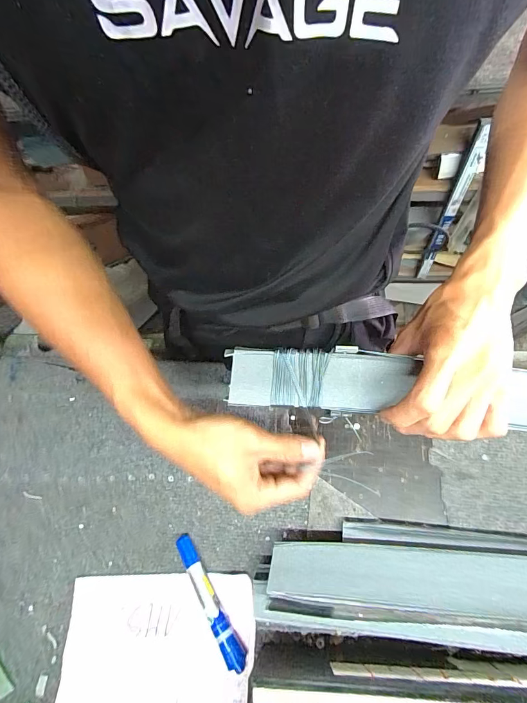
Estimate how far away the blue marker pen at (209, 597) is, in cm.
37.0
